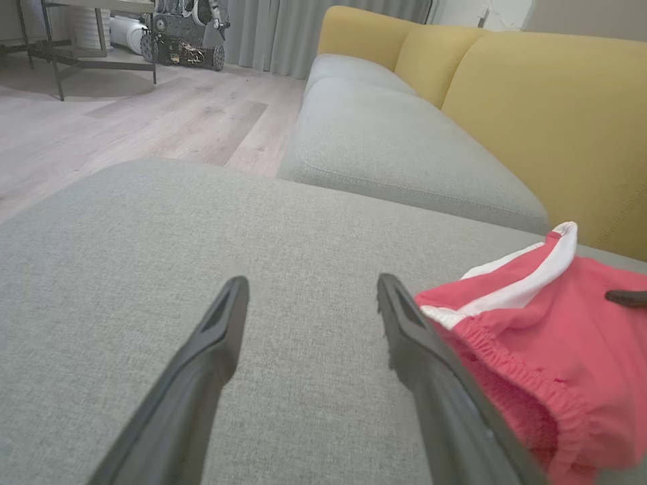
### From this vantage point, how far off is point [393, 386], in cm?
20.8 cm.

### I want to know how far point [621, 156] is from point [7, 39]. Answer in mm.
2794 mm.

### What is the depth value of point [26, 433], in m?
0.149 m.

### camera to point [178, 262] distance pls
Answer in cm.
26.3 cm.

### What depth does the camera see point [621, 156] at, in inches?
23.9 in.

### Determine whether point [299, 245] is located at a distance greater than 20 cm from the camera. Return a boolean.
True

